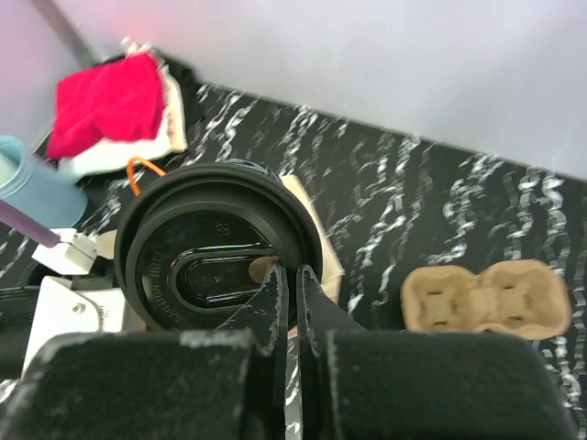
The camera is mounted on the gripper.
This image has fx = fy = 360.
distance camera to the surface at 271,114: 74.0 centimetres
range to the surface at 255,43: 63.7 centimetres
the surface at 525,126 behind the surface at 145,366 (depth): 54.9 centimetres
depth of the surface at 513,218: 61.0 centimetres
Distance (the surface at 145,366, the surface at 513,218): 69.3 centimetres
